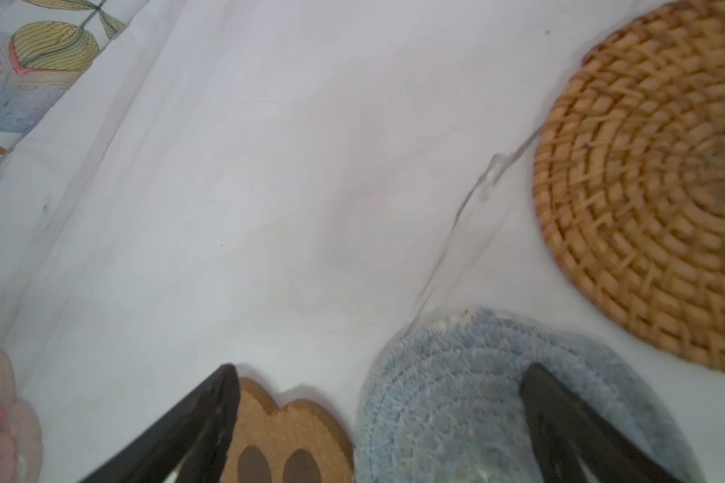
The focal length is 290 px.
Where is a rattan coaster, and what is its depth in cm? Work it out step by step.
Pixel: (667, 178)
Edges: (667, 4), (667, 350)
Apparent span = 350 − 4 = 346 px
Physical span ≈ 10.2 cm
Depth = focal length × physical span / apparent span = 290 × 10.2 / 346 = 8.5 cm
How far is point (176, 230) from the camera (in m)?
0.17
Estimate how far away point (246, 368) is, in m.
0.14
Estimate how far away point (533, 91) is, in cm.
10.9
